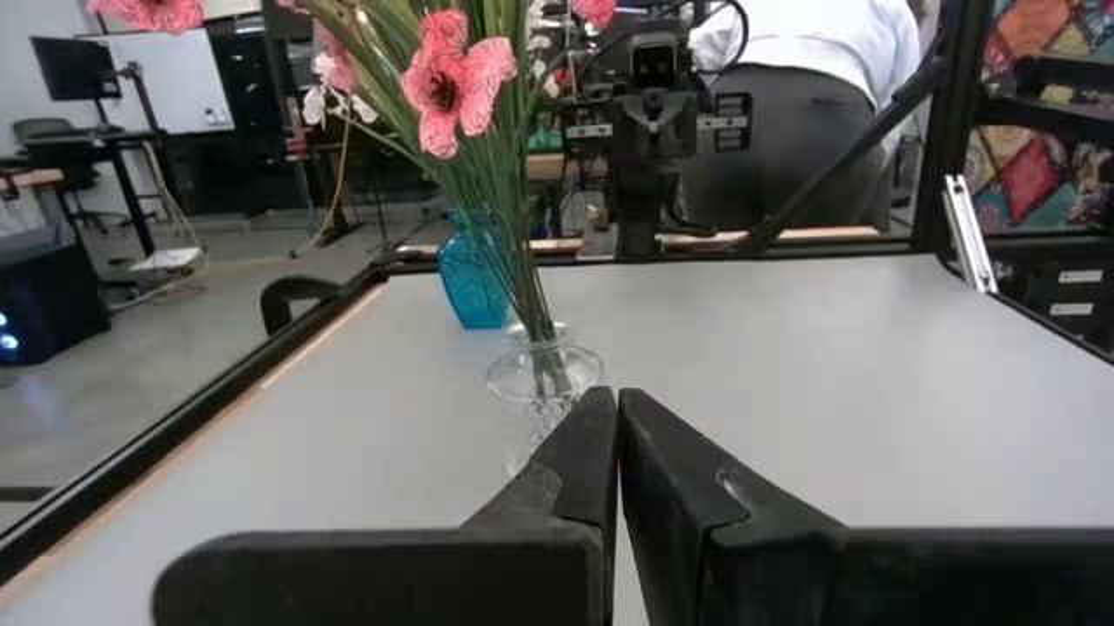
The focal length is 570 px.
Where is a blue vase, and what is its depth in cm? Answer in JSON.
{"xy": [477, 296], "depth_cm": 60.3}
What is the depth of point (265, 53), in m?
4.256
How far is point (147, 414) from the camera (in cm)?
228.3
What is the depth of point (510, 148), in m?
0.246
